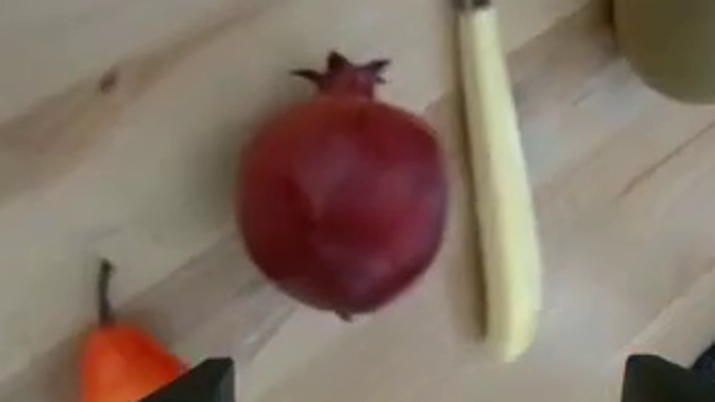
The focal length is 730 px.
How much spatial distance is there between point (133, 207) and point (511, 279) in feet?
0.369

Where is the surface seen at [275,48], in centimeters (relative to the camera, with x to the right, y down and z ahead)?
(-1.8, -3.4, 16.5)

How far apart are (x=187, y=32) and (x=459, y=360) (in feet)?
0.444

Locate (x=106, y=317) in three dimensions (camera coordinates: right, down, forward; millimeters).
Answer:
(-55, 26, 159)

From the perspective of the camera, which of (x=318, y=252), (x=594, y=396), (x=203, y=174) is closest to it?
(x=318, y=252)

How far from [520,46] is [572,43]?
2.2cm

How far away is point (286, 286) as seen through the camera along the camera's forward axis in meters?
0.149

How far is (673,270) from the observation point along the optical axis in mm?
292

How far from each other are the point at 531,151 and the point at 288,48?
91 mm

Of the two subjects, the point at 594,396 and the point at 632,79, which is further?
the point at 594,396

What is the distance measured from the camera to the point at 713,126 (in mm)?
276

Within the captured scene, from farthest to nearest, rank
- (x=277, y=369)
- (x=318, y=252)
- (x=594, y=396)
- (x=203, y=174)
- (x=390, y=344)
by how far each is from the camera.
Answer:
(x=594, y=396) > (x=390, y=344) > (x=277, y=369) > (x=203, y=174) > (x=318, y=252)

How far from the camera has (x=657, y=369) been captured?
0.317 ft

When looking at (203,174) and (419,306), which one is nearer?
(203,174)

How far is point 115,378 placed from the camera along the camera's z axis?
15.2 cm

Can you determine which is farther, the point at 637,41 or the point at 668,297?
the point at 668,297

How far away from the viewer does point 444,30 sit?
0.189 meters

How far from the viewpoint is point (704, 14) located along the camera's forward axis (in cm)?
19.6

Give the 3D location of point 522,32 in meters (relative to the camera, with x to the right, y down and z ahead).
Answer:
(0.046, -0.046, 0.206)

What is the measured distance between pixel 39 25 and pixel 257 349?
92 millimetres

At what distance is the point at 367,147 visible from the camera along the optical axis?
14.2 centimetres

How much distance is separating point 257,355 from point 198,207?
0.045m

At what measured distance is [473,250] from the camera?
21.9 centimetres
